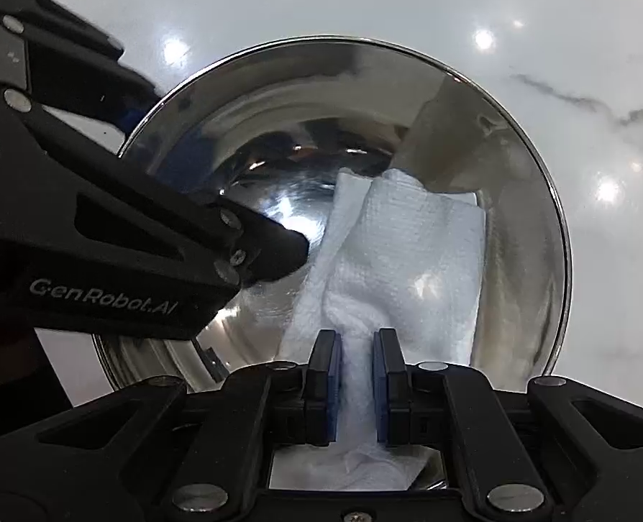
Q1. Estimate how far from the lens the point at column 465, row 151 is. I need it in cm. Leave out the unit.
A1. 14.2

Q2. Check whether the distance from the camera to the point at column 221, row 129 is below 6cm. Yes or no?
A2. No

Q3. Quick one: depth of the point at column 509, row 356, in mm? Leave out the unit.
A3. 134

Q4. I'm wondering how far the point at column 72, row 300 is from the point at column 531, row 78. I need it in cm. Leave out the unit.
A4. 20.4

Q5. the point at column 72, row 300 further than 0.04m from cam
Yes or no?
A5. Yes

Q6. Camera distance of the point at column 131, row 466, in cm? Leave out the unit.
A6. 6.5

